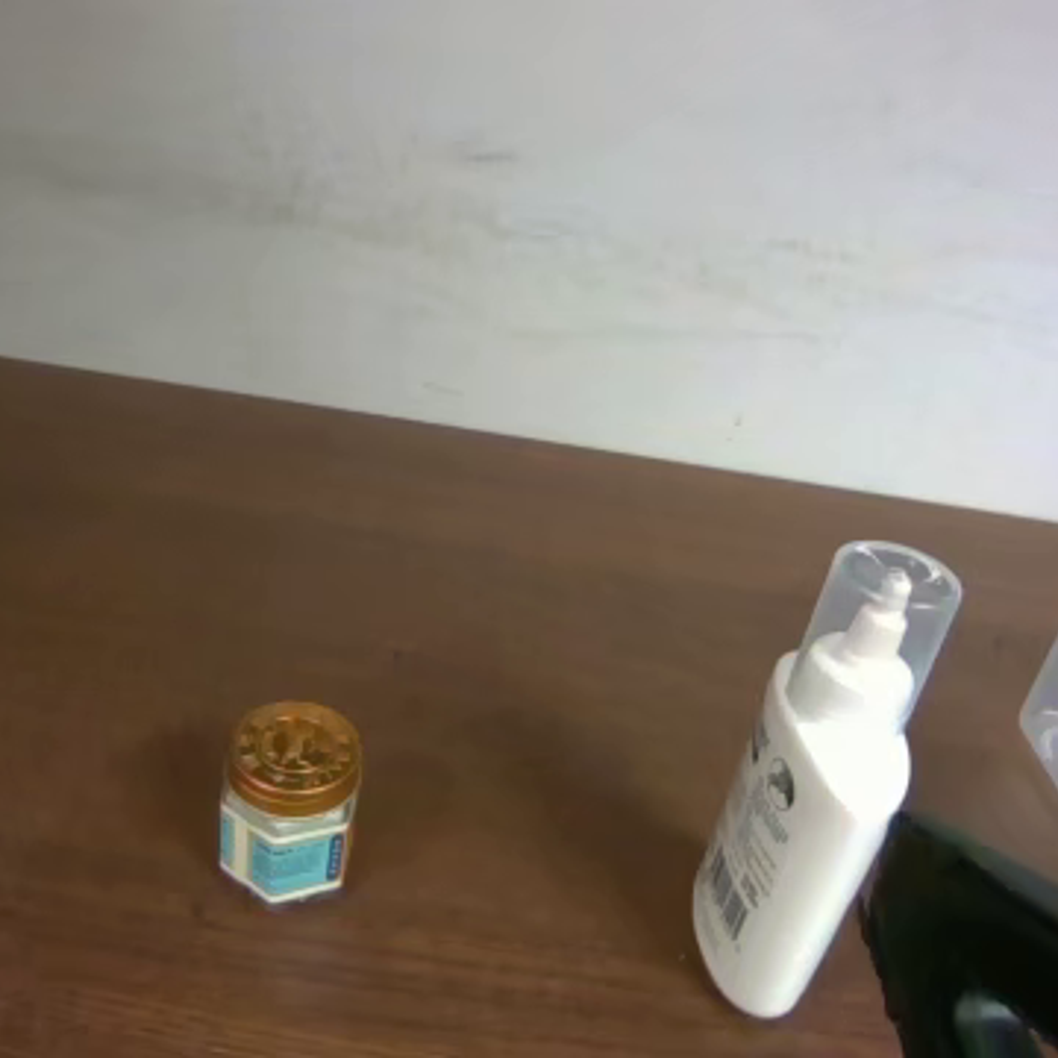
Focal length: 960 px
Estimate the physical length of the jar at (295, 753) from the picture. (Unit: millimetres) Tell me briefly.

The physical length of the jar at (295, 753) comes to roughly 60 millimetres.

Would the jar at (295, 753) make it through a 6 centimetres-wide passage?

Yes

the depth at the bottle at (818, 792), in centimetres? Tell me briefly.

From the lens, the bottle at (818, 792) is about 23 centimetres away.

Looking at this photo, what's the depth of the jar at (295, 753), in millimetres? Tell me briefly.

Seen from the camera, the jar at (295, 753) lies at a depth of 278 millimetres.

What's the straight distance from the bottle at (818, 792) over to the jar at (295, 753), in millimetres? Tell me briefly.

The bottle at (818, 792) and the jar at (295, 753) sit about 141 millimetres from each other.

